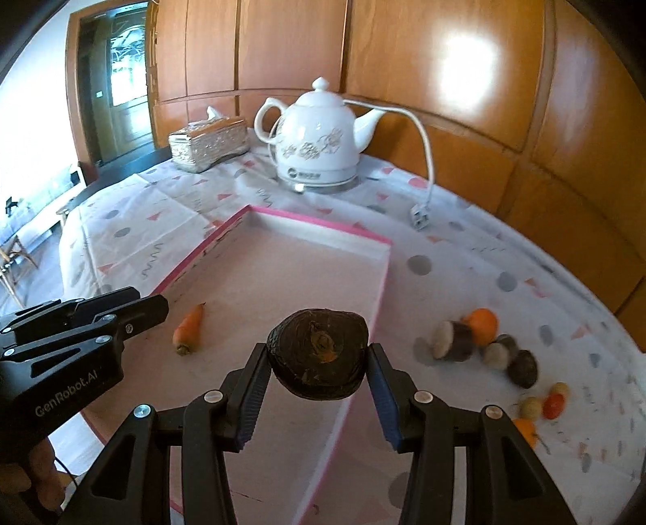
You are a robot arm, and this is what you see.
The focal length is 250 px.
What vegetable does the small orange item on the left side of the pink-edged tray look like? Carrot
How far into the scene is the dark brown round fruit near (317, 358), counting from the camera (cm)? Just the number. 10.1
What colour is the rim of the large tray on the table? Pink
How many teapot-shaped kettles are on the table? Just one
